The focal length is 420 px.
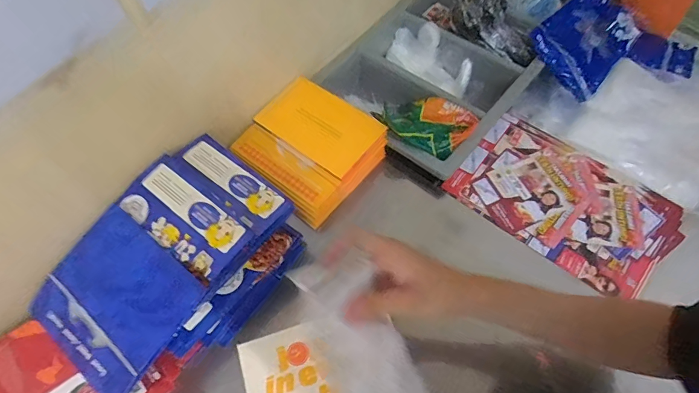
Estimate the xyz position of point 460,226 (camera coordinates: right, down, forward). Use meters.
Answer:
(0.156, 0.042, 0.588)

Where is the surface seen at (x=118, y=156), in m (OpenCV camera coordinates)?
(-0.278, -0.048, 0.503)

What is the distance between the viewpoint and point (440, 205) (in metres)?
0.61

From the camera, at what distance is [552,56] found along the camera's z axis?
2.200 ft

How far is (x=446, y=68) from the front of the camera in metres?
0.76

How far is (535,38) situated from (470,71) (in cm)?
11.1

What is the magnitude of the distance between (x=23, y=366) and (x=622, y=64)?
0.95 metres

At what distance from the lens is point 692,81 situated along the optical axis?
2.165 feet

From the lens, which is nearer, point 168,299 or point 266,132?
point 168,299

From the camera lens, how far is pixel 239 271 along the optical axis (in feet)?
1.61

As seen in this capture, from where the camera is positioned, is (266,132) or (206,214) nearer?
(206,214)

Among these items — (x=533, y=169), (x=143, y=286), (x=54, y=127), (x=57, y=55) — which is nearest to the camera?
(x=57, y=55)

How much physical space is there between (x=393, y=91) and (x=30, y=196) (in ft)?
1.72

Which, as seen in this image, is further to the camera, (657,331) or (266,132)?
(266,132)

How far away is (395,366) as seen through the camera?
35.3 cm

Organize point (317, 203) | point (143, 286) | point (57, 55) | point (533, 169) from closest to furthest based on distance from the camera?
point (57, 55)
point (143, 286)
point (317, 203)
point (533, 169)

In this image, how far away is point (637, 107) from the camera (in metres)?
0.68

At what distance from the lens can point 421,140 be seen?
0.60 meters

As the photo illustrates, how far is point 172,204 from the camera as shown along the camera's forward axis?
0.50 metres

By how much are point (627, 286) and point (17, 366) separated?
745 mm

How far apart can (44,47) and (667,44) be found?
0.91 meters

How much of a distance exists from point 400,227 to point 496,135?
251 millimetres

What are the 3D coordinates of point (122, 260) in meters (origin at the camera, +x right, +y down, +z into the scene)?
(-0.264, 0.074, 0.486)
